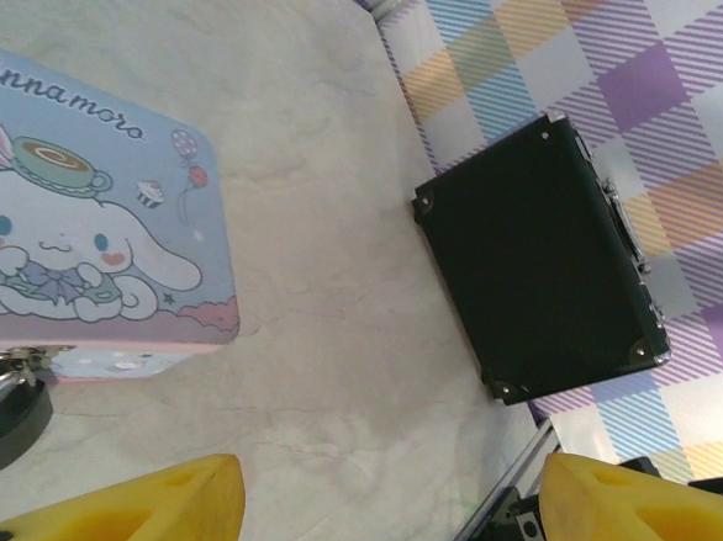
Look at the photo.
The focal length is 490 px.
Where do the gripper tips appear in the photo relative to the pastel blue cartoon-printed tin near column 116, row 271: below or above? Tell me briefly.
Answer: The gripper tips appear below the pastel blue cartoon-printed tin near column 116, row 271 in the photo.
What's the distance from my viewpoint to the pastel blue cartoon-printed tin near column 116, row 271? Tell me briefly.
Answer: 20.8 cm from the camera.
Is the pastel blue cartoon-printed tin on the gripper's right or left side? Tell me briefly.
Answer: Hmm, left.
